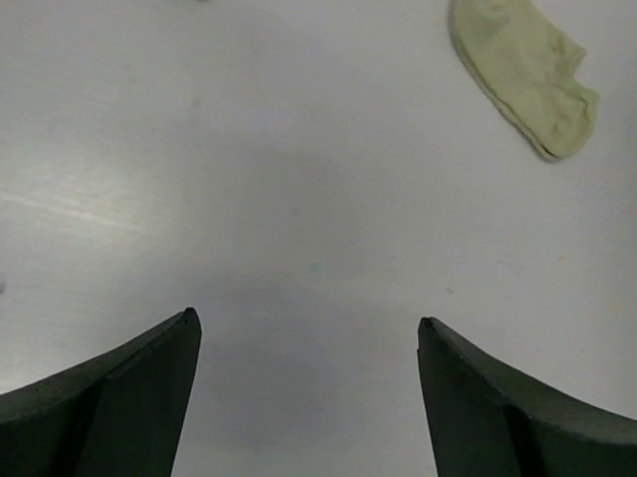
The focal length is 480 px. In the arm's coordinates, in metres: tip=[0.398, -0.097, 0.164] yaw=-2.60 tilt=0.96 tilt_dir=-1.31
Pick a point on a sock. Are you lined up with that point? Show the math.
Sock: pixel (520, 59)
Going straight down, the gripper lands at: (224, 302)
Offset right in the picture ≈ 0.205 m
Offset up in the picture ≈ 0.176 m
Picture right, in the arm's axes = (cos(yaw), sin(yaw)) = (cos(-2.60), sin(-2.60)) = (-0.857, -0.516)
Picture up, in the arm's axes = (-sin(yaw), cos(yaw)) = (0.516, -0.857)
Move = offset right × picture right + offset up × picture up = 0.205 × (-0.857, -0.516) + 0.176 × (0.516, -0.857) = (-0.085, -0.257) m
Target = tip + move = (0.398, -0.097) + (-0.085, -0.257) = (0.313, -0.354) m
Distance to move = √((-0.085)² + (-0.257)²) = 0.271 m
Lined up (within 0.02 m)? 0.271 ≥ 0.02, so no
